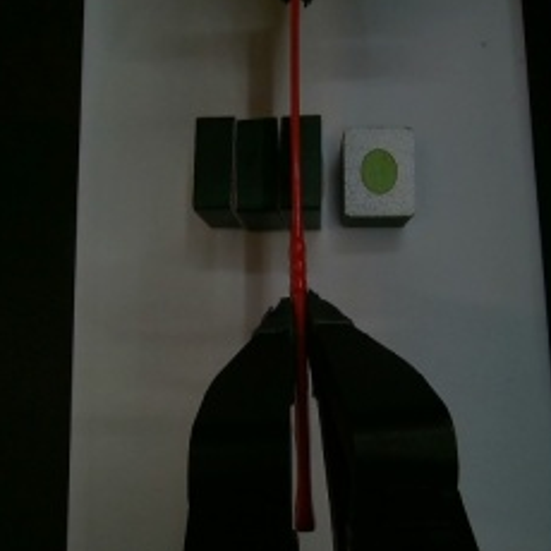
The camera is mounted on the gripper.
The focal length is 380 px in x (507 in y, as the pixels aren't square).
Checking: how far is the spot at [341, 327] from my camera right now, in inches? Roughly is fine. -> around 4 in
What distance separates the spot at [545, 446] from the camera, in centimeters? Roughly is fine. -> around 20 cm
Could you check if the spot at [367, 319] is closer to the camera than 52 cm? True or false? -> true
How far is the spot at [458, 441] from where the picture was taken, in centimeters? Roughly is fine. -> around 20 cm
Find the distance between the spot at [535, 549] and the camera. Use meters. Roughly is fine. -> around 0.19 m
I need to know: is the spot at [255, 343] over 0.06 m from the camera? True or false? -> true
